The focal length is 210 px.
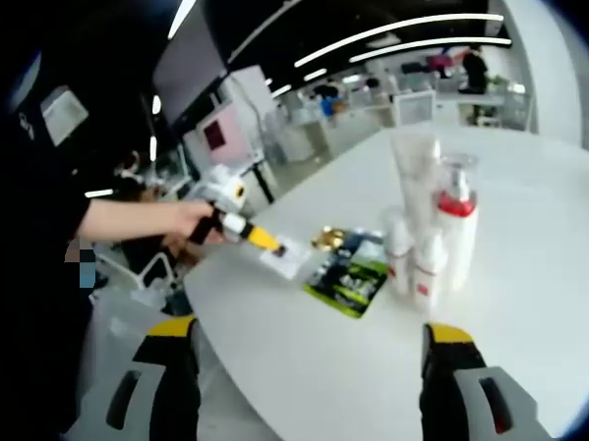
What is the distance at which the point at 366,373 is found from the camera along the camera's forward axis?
167mm

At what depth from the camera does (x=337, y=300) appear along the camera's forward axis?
0.267 m

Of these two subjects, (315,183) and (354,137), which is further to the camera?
(354,137)

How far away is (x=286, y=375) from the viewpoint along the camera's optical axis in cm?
19.8

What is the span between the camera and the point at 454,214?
0.480 ft

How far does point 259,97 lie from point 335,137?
2353 mm

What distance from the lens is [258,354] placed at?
23.9cm

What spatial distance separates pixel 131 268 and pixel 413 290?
171.8 cm

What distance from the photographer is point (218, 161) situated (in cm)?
85.3

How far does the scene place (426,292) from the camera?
0.555ft

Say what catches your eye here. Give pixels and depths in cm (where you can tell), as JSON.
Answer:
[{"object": "skincare bottles", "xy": [432, 228], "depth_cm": 15.3}, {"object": "dark green sachet", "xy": [351, 277], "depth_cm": 28.7}, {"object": "pale packet", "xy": [292, 259], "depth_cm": 32.0}, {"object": "white table", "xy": [530, 306]}]

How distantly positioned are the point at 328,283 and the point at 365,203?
0.745 feet

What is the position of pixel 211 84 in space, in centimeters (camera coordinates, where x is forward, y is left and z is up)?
(50.5, 25.8, 41.7)

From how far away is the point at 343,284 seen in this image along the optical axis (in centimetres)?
28.3

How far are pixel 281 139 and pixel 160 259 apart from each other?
3.006 m

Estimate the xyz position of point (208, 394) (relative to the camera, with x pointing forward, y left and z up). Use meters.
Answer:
(0.206, 0.131, -0.251)

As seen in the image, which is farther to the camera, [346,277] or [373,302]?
[346,277]

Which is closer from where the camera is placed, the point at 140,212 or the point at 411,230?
the point at 411,230
